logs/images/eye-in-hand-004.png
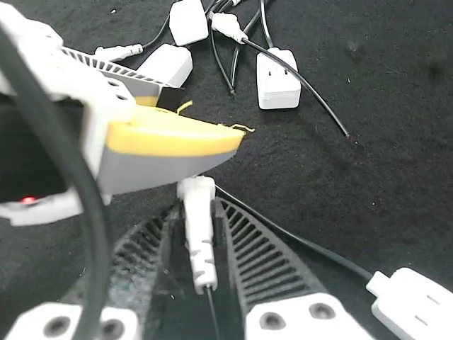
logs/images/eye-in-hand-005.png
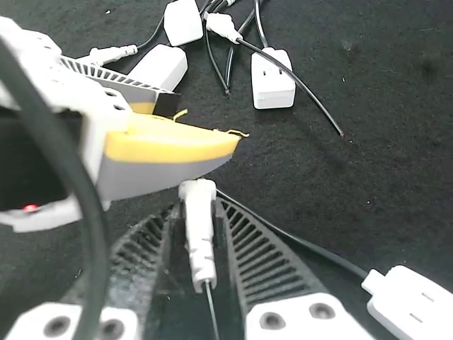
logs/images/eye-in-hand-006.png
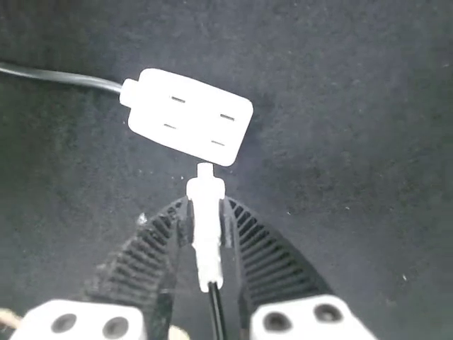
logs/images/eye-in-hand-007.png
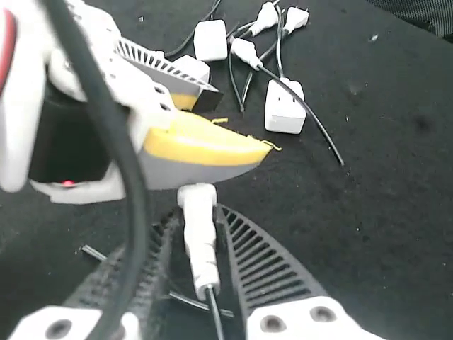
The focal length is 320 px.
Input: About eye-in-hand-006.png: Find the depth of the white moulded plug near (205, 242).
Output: That's 0.118 metres.
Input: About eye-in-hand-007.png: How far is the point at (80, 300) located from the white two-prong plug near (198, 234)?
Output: I get 0.045 metres.
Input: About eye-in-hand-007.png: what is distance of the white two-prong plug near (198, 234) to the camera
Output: It's about 0.114 metres away.
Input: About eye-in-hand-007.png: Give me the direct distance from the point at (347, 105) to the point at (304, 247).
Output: Close to 0.150 metres.
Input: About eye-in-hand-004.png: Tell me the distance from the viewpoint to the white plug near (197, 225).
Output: Depth: 0.117 metres.
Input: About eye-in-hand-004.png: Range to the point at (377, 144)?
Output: The camera is 0.220 metres from the point at (377, 144).
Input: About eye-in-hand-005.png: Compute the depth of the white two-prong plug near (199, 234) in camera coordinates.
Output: Its depth is about 0.116 metres.
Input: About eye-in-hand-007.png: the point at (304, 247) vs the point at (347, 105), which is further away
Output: It's the point at (347, 105).
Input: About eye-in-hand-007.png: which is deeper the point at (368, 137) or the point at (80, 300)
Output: That would be the point at (368, 137).
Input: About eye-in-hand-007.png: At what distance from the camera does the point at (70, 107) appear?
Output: Approximately 0.095 metres.
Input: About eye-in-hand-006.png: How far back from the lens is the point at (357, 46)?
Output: Approximately 0.144 metres.
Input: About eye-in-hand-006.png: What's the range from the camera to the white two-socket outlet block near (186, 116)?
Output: Approximately 0.135 metres.
